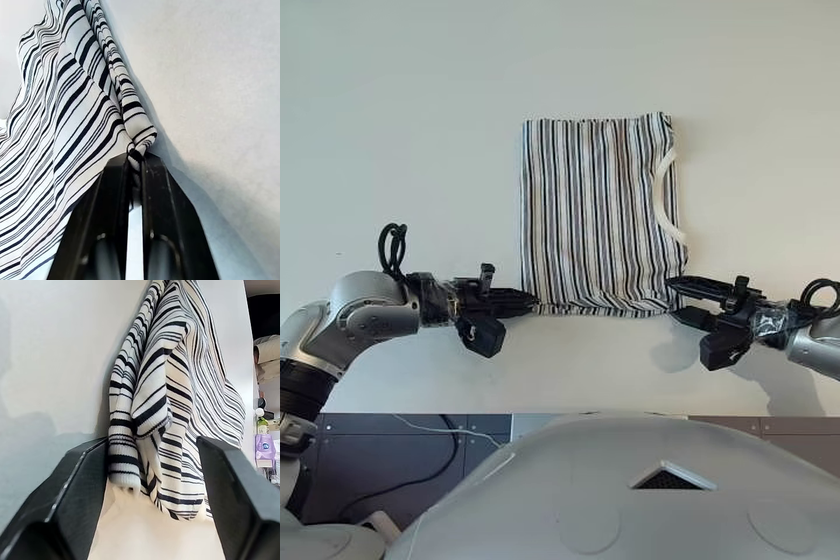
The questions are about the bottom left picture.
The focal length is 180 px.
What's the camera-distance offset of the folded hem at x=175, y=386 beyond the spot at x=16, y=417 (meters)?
0.047 metres
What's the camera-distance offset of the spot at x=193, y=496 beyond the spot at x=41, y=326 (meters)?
0.045 metres
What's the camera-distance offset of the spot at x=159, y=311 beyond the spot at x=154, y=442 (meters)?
0.042 metres
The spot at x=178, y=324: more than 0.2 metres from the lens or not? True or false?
false
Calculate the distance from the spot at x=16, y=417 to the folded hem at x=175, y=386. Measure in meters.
0.090 metres
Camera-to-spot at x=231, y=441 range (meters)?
0.259 metres
